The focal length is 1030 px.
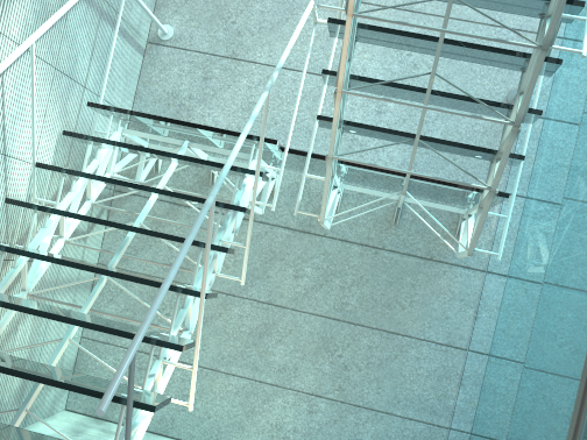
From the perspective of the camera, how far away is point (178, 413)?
5367mm

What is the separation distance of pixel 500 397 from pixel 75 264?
5.16 feet

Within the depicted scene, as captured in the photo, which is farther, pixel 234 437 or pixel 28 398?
pixel 234 437

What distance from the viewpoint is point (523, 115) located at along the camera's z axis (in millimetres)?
3671

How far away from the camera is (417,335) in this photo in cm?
529

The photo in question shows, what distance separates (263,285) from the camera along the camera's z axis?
537 cm

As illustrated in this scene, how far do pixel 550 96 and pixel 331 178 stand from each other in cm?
94

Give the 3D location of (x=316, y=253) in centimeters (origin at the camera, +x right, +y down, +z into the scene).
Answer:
(11, 17, 536)

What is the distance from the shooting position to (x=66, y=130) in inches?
162

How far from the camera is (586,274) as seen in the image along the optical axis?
2.75m

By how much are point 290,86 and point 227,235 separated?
5.05 ft

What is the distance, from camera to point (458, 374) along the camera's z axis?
5.27 meters

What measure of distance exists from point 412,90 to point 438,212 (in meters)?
1.41

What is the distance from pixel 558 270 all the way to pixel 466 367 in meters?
1.99

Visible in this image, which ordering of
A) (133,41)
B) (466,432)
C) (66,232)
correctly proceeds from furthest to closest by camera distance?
(133,41), (466,432), (66,232)

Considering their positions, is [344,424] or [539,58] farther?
[344,424]

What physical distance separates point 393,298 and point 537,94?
1369mm

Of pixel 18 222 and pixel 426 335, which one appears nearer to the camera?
pixel 18 222

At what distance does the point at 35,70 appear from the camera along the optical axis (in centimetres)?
395

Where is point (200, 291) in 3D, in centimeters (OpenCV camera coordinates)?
(-28, 22, 309)

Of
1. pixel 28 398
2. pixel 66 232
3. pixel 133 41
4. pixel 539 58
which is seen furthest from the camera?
pixel 133 41

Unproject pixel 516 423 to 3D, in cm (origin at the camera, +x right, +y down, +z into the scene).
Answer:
(68, 63, 327)

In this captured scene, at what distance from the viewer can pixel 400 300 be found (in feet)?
17.4
